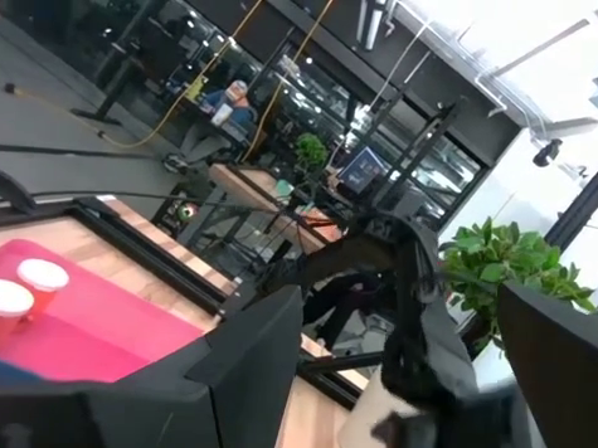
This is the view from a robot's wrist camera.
(1) With 140 millimetres more along my pointing direction, would I still be short of the white cap at (1, 297)? Yes or no?
Solution: yes
(2) Is the gripper to the left of the white cap at (1, 297) in the image? Yes or no?
Solution: no
